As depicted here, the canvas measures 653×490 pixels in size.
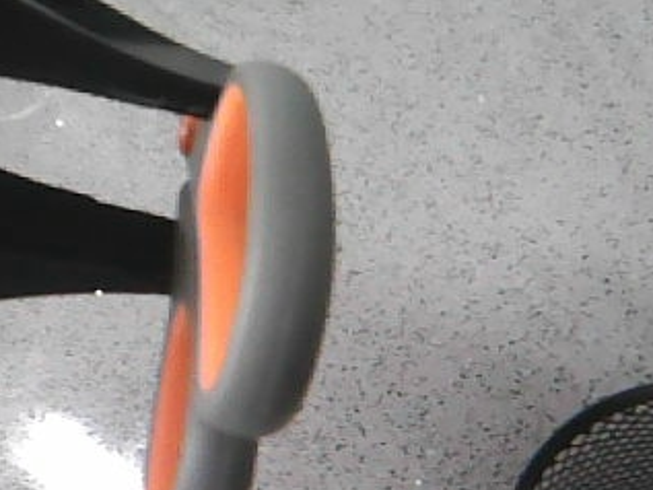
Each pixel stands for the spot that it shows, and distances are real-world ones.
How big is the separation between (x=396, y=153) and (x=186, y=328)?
36.4 centimetres

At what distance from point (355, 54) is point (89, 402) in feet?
0.805

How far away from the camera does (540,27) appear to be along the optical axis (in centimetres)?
50.5

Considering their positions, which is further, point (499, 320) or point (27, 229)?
point (499, 320)

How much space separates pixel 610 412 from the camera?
0.269m

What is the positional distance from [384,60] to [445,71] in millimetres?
47

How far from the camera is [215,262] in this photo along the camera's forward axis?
0.422 ft

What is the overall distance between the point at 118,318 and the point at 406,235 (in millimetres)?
190

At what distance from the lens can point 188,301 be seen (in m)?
0.167

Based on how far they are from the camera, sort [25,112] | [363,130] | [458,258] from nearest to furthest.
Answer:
[458,258], [363,130], [25,112]

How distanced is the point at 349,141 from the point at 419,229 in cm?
8.8

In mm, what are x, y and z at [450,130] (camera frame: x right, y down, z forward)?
(61, -56, 501)

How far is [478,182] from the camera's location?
1.547ft

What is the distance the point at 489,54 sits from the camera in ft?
1.694

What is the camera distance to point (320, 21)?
0.619 m

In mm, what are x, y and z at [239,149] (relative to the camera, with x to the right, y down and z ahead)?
(-11, -13, 134)

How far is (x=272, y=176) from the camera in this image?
0.120 metres

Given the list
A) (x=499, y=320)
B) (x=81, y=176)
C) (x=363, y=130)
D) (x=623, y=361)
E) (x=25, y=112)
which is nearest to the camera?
(x=623, y=361)

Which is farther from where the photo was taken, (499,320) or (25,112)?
(25,112)

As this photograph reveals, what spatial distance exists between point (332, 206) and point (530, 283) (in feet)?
1.031

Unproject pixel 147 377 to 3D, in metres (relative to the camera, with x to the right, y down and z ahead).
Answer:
(-0.096, 0.071, 0.533)

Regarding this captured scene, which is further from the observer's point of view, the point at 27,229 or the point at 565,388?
the point at 565,388

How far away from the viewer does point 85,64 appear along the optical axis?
177 millimetres
